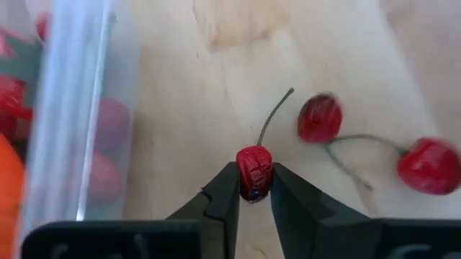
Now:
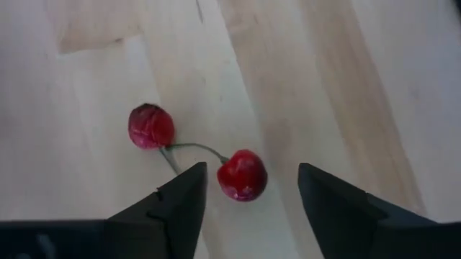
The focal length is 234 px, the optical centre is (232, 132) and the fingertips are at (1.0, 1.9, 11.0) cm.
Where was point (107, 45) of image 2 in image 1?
[256, 40]
